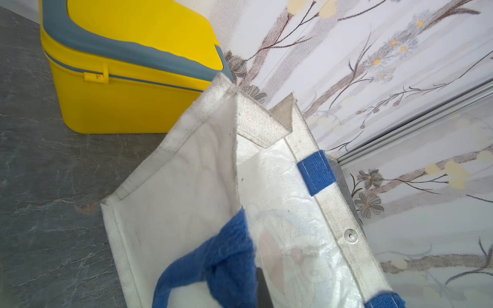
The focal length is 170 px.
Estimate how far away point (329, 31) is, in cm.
39.6
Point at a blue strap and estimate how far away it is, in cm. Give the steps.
Location: (314, 167)
Opposite edges: (303, 179), (329, 166)
Span in the image = √((329 − 303)² + (179 − 166)²) = 29 px
True span ≈ 3.4 cm
Depth = focal length × true span / span in the image = 170 × 3.4 / 29 = 19.9 cm
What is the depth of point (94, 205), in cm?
21.8
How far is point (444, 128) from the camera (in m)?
0.584
